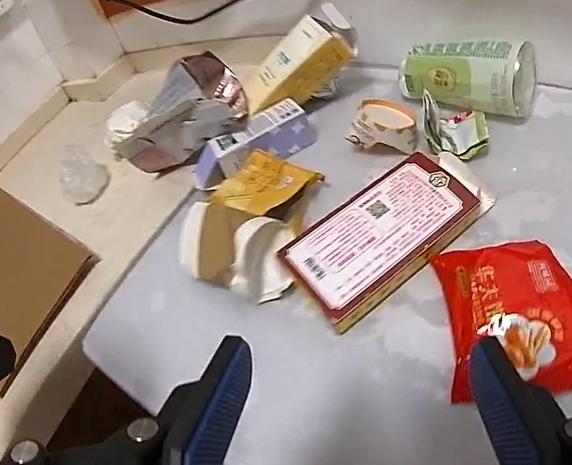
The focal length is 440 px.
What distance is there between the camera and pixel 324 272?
0.793 ft

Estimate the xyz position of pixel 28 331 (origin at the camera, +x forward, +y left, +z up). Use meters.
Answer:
(0.334, 0.237, -0.088)

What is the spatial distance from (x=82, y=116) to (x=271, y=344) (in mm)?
605

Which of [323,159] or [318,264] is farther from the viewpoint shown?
[323,159]

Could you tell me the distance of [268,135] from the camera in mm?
356

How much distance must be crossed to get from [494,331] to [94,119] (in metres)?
0.648

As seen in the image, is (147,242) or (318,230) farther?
(147,242)

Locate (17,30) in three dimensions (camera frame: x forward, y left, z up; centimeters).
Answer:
(64.3, 53.1, 37.1)

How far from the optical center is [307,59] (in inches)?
13.97

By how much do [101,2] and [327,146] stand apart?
53.9 cm

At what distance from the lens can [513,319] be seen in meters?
0.201

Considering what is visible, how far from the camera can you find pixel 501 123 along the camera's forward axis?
317 millimetres

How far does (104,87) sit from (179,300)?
0.535m

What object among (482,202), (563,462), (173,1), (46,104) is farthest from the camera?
(46,104)

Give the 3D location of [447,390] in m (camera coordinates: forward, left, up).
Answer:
(0.201, -0.081, -0.083)

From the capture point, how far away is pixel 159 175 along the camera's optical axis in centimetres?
43.3

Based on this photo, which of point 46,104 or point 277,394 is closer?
point 277,394

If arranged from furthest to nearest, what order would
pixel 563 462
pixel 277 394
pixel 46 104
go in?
1. pixel 46 104
2. pixel 277 394
3. pixel 563 462

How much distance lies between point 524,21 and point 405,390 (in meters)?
0.319

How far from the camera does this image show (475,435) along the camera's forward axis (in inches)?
7.10

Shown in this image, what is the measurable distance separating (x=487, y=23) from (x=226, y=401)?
1.240ft

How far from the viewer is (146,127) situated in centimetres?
35.6

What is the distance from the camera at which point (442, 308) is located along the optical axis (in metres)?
0.233
